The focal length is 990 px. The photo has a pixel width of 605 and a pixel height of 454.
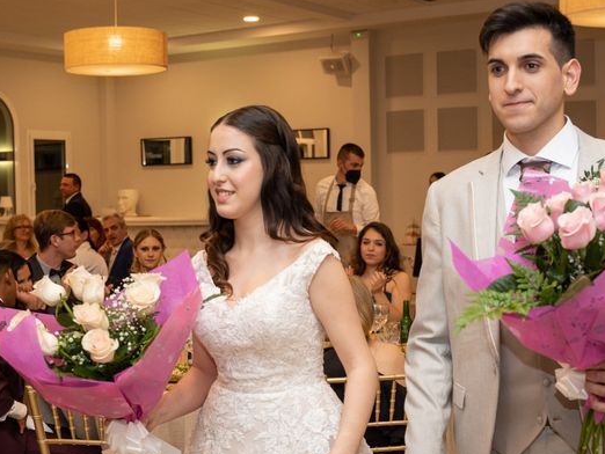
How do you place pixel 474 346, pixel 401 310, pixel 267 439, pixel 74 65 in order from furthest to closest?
pixel 74 65 > pixel 401 310 > pixel 267 439 > pixel 474 346

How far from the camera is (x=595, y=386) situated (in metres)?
1.89

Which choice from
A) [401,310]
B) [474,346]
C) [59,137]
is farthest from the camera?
[59,137]

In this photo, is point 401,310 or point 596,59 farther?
point 596,59

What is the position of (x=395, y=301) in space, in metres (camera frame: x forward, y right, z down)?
(6.24, 0.59, 0.47)

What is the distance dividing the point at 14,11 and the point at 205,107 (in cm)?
377

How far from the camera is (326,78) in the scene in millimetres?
14059

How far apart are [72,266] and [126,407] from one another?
4501 mm

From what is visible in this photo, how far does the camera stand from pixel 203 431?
268 cm

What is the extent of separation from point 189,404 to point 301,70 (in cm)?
1190

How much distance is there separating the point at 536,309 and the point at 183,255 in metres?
0.93

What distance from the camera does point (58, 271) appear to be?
6610 millimetres

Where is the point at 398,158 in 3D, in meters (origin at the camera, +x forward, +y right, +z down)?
(13.70, 1.32, -0.95)

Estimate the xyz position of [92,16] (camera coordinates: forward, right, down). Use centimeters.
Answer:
(1264, -266, -266)

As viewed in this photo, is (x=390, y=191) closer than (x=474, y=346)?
No

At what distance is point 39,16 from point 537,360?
11.5 m

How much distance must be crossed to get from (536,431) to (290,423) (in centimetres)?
74

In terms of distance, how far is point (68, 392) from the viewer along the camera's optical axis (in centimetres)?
221

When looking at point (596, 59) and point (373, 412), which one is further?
point (596, 59)

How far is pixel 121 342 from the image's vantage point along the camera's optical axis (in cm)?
223

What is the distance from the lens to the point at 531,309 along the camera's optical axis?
5.70 ft

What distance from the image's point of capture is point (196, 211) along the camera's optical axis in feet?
50.2

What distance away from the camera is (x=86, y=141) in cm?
1584
